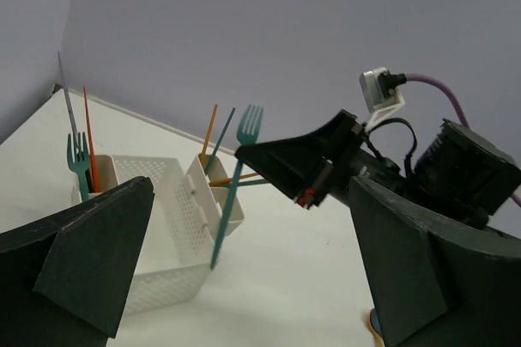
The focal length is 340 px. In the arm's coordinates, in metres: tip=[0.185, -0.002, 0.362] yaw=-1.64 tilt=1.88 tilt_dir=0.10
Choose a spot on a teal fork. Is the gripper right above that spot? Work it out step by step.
Teal fork: pixel (251, 121)
Spot straight below the gripper: below the image
Error right in the image ~ 0.027 m
Error up in the image ~ 0.198 m
Image right, in the arm's axes = (cos(yaw), sin(yaw)) = (cos(-1.64), sin(-1.64)) = (-0.069, -0.998)
Image up, in the arm's axes = (-sin(yaw), cos(yaw)) = (0.998, -0.069)
Move = error right * image right + error up * image up = 0.027 * (-0.069, -0.998) + 0.198 * (0.998, -0.069) = (0.196, -0.041) m
New position = tip + move = (0.185, -0.002) + (0.196, -0.041) = (0.381, -0.043) m
Length of the move = sqrt(0.196**2 + (-0.041)**2) = 0.200 m
Lined up (within 0.02 m)? 0.200 >= 0.02, so no
